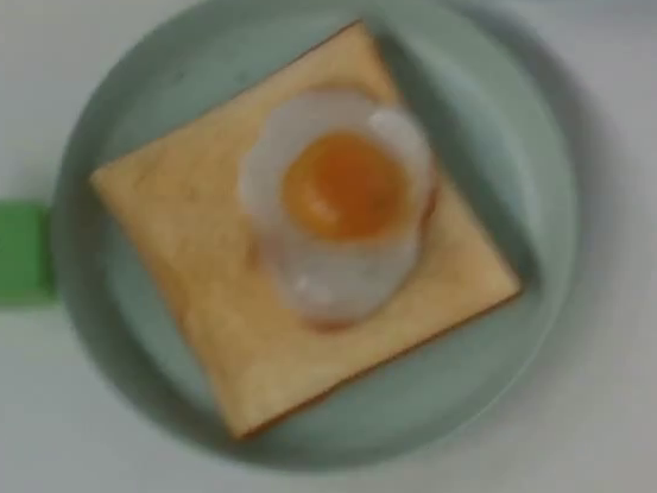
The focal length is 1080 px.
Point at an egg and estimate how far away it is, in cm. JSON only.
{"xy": [339, 165], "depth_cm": 37.3}
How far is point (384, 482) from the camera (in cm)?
38.5
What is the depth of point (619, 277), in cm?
38.0
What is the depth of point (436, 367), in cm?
38.5
